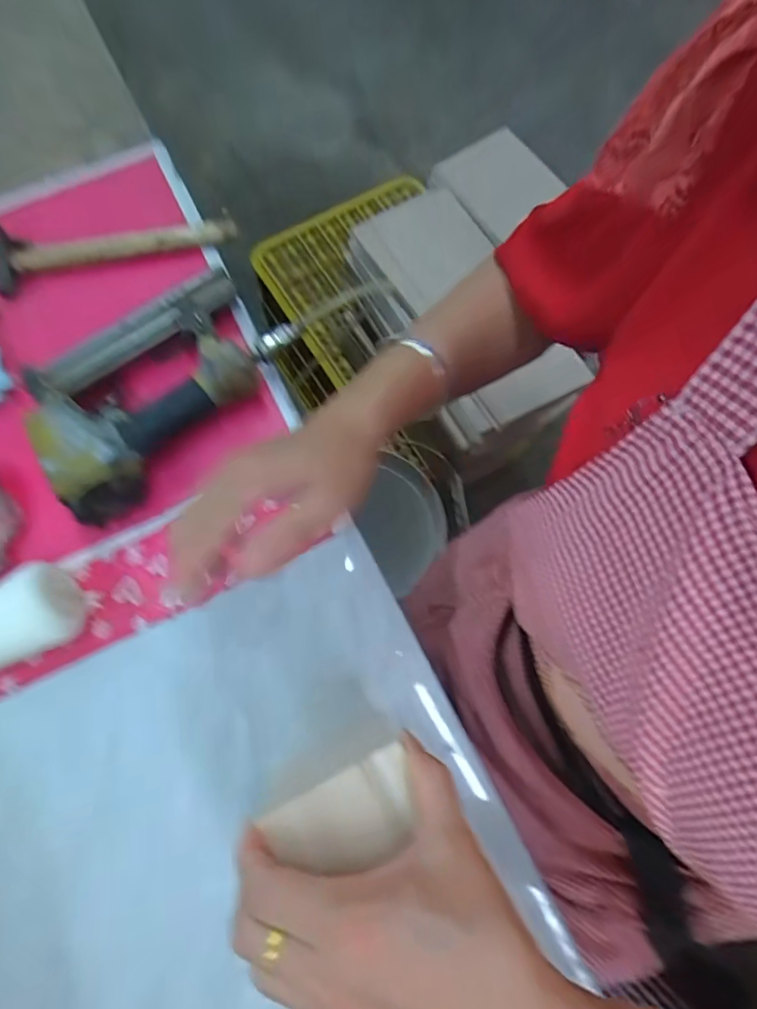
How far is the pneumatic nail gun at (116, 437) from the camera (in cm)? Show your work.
Edges: (44, 475), (254, 359)
Actual size ≈ 21.6 cm
Apparent size = √((254 − 44)² + (475 − 359)²) = 240 px
Focal length ≈ 480 px
Distance from the camera = focal length × actual size ÷ apparent size = 480 × 21.6 ÷ 240 = 43.2 cm
